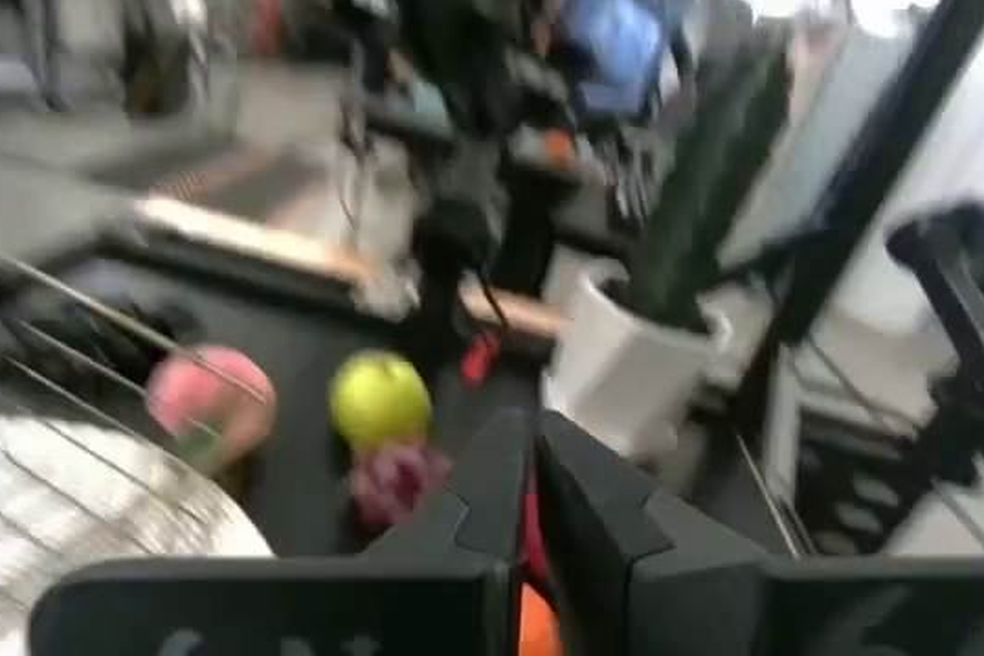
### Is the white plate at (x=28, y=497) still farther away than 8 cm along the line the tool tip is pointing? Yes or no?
yes

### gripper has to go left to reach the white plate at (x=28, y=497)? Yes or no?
yes

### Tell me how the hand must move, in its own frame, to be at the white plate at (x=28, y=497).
left 27.5 cm, down 15.5 cm, forward 19.5 cm

